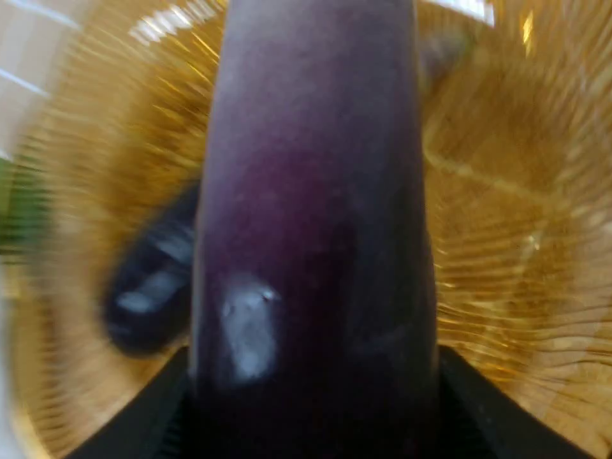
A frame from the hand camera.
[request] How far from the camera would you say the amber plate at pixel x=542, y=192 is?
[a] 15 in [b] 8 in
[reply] [b] 8 in
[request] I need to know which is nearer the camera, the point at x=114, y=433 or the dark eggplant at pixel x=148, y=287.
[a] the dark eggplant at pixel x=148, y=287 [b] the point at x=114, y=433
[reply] [b] the point at x=114, y=433
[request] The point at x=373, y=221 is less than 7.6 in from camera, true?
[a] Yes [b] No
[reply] [a] Yes
